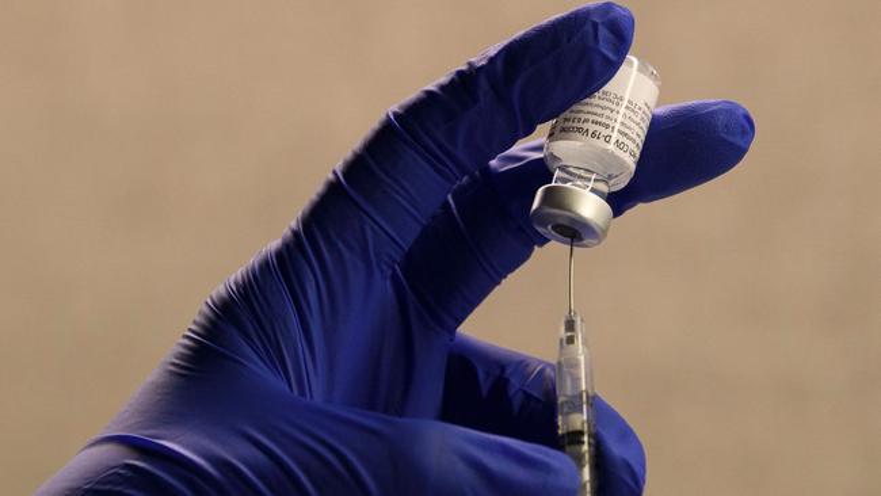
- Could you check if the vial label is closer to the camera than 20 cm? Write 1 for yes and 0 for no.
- 0
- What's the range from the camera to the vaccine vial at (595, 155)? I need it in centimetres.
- 28.6 cm.
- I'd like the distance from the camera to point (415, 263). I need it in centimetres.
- 31.8 cm.
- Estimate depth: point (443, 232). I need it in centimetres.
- 31.8 cm.
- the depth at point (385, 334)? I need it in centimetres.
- 30.9 cm.
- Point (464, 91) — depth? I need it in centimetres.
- 28.8 cm.
